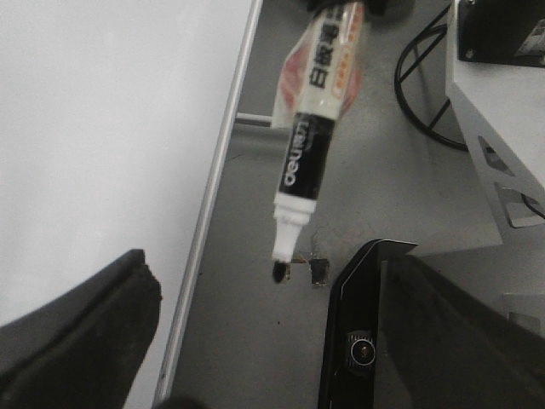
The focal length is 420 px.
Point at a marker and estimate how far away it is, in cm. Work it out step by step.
Pixel: (335, 29)
Edges: (290, 135), (329, 143)
Size in the image = sqrt((329 - 290)^2 + (143 - 135)^2) = 40 px
Physical size: about 1.3 cm
Depth = focal length * physical size / size in the image = 420 * 1.3 / 40 = 13.7 cm
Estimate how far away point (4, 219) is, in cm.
29.1
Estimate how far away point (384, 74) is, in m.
1.373
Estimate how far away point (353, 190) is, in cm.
118.5
